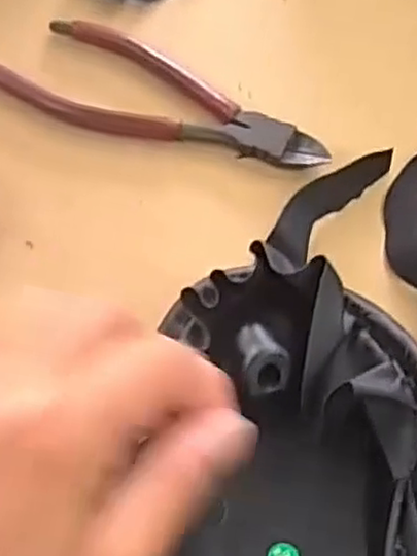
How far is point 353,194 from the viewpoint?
33.8 cm

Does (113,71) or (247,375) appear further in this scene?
(113,71)

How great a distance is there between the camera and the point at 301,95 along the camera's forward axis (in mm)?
364

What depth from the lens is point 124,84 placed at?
0.36 m

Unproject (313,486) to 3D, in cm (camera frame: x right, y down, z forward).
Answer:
(3.5, 6.9, 24.3)

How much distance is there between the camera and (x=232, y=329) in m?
0.25

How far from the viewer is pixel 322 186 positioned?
0.34 m

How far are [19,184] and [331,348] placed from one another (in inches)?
6.77

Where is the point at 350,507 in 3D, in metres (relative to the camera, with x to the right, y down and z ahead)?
(0.047, 0.076, 0.241)

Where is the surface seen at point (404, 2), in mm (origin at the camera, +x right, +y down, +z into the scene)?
(102, -143, 389)

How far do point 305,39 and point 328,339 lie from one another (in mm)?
198

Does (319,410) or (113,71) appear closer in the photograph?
(319,410)

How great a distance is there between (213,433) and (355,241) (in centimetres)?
15.7

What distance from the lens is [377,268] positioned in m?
0.32

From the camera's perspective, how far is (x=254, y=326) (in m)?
0.25

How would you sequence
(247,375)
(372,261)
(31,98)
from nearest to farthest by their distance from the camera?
(247,375) → (372,261) → (31,98)

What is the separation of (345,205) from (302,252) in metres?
0.03

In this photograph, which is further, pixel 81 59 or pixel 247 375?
pixel 81 59

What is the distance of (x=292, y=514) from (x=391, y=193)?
162 mm

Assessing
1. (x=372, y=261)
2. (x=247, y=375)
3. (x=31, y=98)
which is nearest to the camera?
(x=247, y=375)

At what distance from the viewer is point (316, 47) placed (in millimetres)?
378

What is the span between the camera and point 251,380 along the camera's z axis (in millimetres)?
241

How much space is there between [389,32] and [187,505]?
285mm
